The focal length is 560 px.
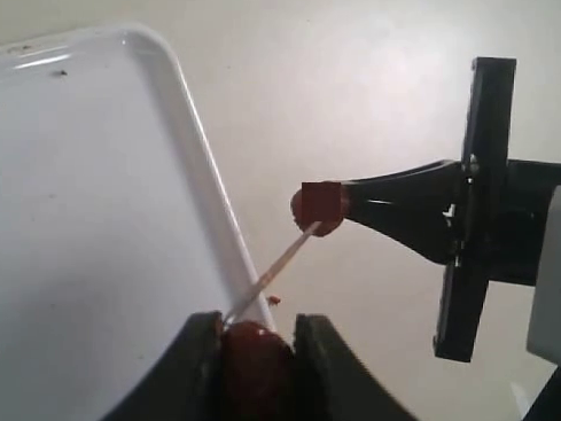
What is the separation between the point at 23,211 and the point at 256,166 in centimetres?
15.9

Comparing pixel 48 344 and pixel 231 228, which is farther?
pixel 231 228

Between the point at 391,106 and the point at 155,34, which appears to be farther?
the point at 391,106

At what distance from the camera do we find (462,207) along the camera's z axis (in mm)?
244

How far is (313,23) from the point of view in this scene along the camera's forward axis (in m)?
0.435

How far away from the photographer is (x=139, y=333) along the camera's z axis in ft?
1.078

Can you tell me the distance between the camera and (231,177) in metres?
0.378

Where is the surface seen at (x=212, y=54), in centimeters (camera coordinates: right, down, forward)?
(-4.5, -10.4, 37.4)

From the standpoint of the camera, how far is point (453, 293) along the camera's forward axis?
250 millimetres

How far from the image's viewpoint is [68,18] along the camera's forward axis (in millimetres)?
311

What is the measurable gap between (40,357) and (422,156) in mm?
360

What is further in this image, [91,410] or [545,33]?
[545,33]

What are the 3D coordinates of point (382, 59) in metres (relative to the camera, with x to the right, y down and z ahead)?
(0.087, -0.129, 0.486)

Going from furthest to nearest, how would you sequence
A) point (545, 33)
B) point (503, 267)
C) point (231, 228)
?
point (545, 33) > point (231, 228) > point (503, 267)

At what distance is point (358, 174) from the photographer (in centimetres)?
46.0

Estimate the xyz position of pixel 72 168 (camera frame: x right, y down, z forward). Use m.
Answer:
(-0.114, -0.023, 0.307)

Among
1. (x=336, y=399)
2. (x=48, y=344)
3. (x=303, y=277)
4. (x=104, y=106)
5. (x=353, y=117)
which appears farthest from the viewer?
(x=353, y=117)

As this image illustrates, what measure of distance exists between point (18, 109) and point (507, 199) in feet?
0.791

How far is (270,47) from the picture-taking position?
0.406m

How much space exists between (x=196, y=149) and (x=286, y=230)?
94 millimetres

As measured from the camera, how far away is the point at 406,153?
1.645 ft

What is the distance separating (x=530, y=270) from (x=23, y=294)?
0.794 feet

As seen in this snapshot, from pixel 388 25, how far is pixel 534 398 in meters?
0.417
